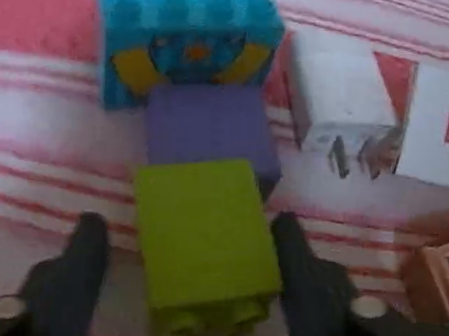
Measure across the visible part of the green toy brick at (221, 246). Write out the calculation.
Physical span ≈ 3.0 cm
Opposite edges: (144, 257), (271, 239)
Span in pixels = √((271 − 144)² + (257 − 239)²) = 128 px
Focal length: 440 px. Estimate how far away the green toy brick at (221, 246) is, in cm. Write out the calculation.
Depth = focal length × physical span / span in pixels = 440 × 3.0 / 128 = 10.3 cm
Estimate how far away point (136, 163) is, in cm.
14.9
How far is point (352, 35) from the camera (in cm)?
21.3
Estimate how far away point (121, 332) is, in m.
0.111
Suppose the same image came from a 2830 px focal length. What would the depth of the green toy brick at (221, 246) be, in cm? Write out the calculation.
Depth = focal length × physical span / span in pixels = 2830 × 3.0 / 128 = 66.3 cm
